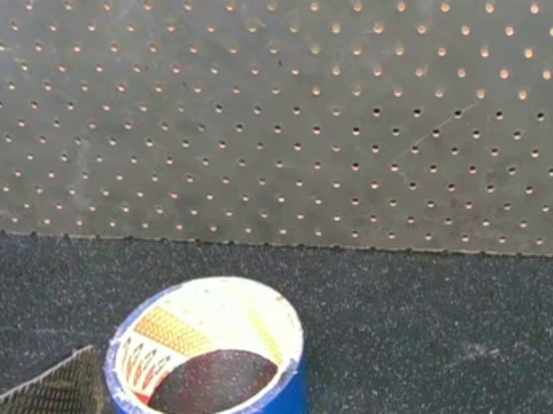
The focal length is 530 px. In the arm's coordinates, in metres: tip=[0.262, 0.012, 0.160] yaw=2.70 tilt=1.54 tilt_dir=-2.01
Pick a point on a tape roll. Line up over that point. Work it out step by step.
Tape roll: at (211, 376)
Where the gripper would land: below the image
Error right in the image ≈ -0.076 m
Error up in the image ≈ 0.125 m
Image right, in the arm's axes = (cos(yaw), sin(yaw)) = (cos(2.70), sin(2.70)) = (-0.904, 0.427)
Image up, in the arm's axes = (-sin(yaw), cos(yaw)) = (-0.427, -0.904)
Move = error right × image right + error up × image up = -0.076 × (-0.904, 0.427) + 0.125 × (-0.427, -0.904) = (0.015, -0.145) m
Goal = tip + move = (0.262, 0.012) + (0.015, -0.145) = (0.277, -0.133) m
Distance to move = √(0.015² + (-0.145)²) = 0.146 m
Lined up already (within 0.02 m)? 0.146 ≥ 0.02, so no
